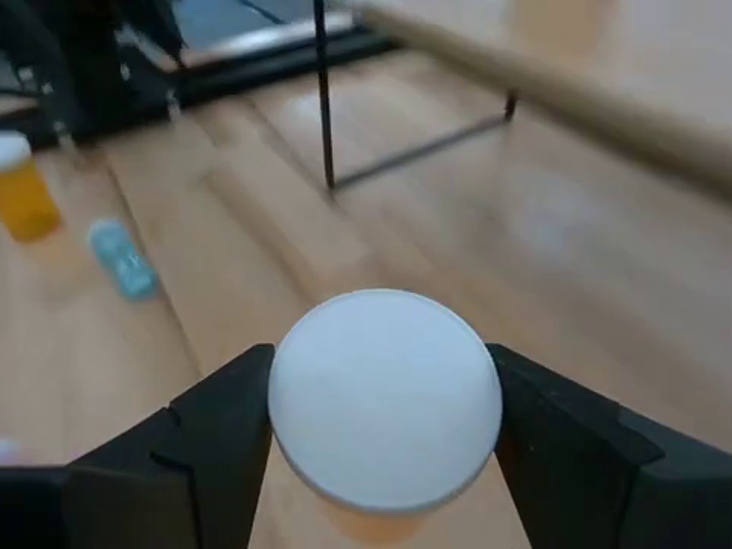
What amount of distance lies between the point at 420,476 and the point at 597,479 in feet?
0.091

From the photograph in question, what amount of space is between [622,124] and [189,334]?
9.58 inches

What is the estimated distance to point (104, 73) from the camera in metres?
0.462

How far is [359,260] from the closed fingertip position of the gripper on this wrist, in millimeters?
230

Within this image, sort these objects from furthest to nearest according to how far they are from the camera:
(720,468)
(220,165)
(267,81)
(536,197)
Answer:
(267,81)
(220,165)
(536,197)
(720,468)

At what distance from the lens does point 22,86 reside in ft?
1.823

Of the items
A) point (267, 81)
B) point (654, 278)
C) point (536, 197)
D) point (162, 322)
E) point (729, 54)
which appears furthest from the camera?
point (267, 81)

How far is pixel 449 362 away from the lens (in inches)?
3.69

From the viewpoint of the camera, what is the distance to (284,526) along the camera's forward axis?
21.2cm

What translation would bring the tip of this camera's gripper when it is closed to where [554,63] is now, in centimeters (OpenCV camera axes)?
(7.0, -10.3, 9.0)

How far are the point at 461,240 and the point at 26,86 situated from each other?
21.36 inches

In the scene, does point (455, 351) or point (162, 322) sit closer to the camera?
point (455, 351)

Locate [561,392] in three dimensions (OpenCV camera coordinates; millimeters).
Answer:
(32, 19, 81)

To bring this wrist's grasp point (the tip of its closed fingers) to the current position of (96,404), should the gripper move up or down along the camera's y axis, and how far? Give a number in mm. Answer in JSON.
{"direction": "down", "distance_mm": 51}

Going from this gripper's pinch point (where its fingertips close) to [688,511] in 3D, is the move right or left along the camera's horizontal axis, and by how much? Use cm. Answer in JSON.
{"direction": "right", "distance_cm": 3.0}

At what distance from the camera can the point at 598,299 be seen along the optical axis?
1.014ft

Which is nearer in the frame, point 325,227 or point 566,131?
point 325,227

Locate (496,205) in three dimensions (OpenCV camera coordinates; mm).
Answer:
(98, -52, 380)

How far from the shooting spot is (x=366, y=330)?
0.317 ft

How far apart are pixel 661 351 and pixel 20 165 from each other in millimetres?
427

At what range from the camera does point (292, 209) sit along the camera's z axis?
1.255 ft

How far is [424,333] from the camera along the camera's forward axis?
0.318 ft

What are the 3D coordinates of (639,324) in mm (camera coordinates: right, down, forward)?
(158, 29, 295)

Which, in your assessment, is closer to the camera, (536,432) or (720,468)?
(720,468)

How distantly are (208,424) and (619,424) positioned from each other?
0.057m

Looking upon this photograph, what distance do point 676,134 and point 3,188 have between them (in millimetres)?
397

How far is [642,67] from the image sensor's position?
193mm
